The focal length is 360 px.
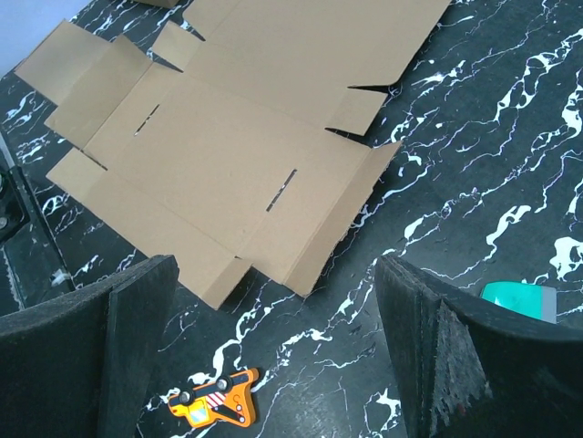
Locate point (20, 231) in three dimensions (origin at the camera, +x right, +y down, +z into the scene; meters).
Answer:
(-0.396, 0.013, 0.517)

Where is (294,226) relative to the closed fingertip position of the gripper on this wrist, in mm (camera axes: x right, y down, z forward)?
(11, -12, 240)

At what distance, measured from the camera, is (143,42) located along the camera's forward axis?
596 mm

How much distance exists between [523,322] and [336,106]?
15.34 inches

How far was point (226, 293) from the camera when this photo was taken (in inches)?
13.29

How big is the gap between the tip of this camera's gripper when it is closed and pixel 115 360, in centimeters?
7.0

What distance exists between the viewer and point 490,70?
39.3 cm

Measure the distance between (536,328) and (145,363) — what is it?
0.364 feet

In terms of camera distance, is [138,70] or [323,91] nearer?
[323,91]

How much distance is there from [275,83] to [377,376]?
370mm

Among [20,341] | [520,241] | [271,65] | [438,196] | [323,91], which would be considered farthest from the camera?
[271,65]

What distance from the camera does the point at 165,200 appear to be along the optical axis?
1.491 ft

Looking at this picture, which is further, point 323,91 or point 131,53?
point 131,53

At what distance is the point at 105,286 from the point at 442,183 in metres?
0.336

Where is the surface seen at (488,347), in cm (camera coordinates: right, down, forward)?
(3.9, 2.5, 7.0)

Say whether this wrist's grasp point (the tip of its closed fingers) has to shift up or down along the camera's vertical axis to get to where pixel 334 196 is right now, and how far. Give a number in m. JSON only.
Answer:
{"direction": "up", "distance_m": 0.045}

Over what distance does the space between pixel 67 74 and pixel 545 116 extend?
66.5cm

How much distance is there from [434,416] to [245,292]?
298mm

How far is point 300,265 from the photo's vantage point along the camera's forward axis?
36.1 cm

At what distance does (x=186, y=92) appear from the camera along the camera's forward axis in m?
0.517

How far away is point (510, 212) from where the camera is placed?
33.3 cm

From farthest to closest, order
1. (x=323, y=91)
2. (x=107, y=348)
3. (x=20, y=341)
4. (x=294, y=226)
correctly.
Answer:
1. (x=323, y=91)
2. (x=294, y=226)
3. (x=107, y=348)
4. (x=20, y=341)

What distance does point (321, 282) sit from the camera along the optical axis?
1.180 ft

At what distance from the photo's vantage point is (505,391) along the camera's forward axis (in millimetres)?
66

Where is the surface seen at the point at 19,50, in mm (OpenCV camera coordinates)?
(-536, -337, 697)

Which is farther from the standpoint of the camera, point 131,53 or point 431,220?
point 131,53

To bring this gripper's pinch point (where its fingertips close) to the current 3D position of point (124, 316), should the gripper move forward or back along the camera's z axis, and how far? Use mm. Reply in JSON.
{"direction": "back", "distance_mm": 48}
